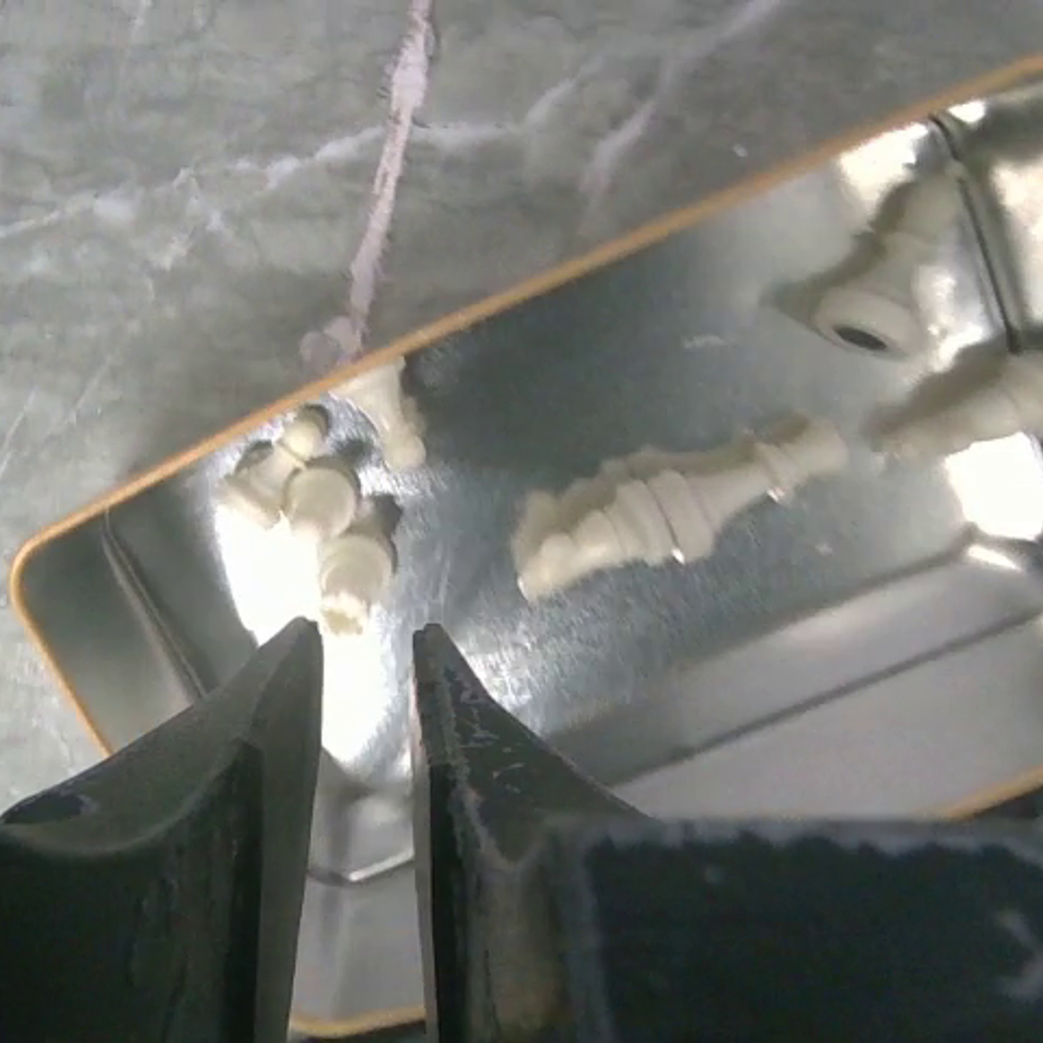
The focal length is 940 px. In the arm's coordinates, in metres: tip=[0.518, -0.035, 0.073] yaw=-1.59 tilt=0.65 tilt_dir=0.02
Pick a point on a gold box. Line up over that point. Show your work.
Gold box: at (105, 631)
Where the gripper would land: (384, 545)
Gap right in the picture ≈ -0.056 m
Gap up in the picture ≈ -0.013 m
Picture right, in the arm's axes = (cos(yaw), sin(yaw)) = (cos(-1.59), sin(-1.59)) = (-0.019, -1.000)
Picture up, in the arm's axes = (-sin(yaw), cos(yaw)) = (1.000, -0.019)
Move = gap right * picture right + gap up * picture up = -0.056 * (-0.019, -1.000) + (-0.013) * (1.000, -0.019) = (-0.012, 0.056) m
Target = tip + move = (0.518, -0.035) + (-0.012, 0.056) = (0.506, 0.021) m
Length of the move = sqrt((-0.012)^2 + 0.056^2) = 0.057 m
Lined up to begin with (within 0.02 m)? 0.057 >= 0.02, so no
